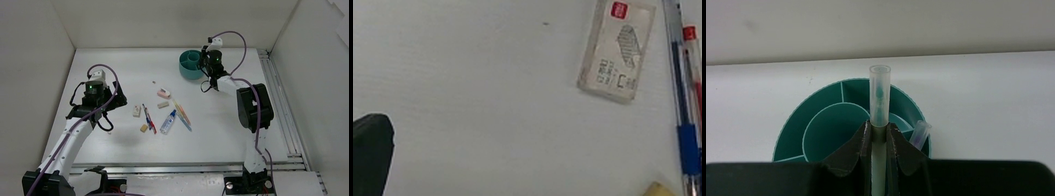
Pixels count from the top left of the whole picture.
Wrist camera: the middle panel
Prompt: How wide should I open the fingers to get around the white eraser near (x=617, y=47)? (in cm)
Response: approximately 3.1 centimeters

Prompt: How long is the white eraser near (x=617, y=47) in reality? (in cm)
Response: approximately 5.4 centimeters

